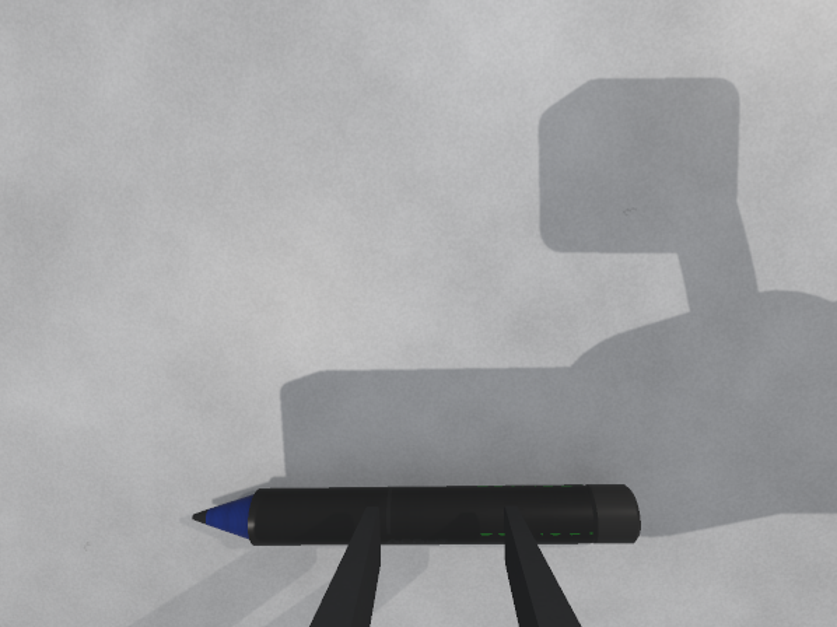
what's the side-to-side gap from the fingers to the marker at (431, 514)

Close to 0.2 cm to the left.

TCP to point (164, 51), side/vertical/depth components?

Move the gripper 6.5 cm to the left, 10.6 cm up and 1.9 cm forward.

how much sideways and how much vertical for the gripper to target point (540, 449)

2.5 cm to the right and 1.1 cm up.

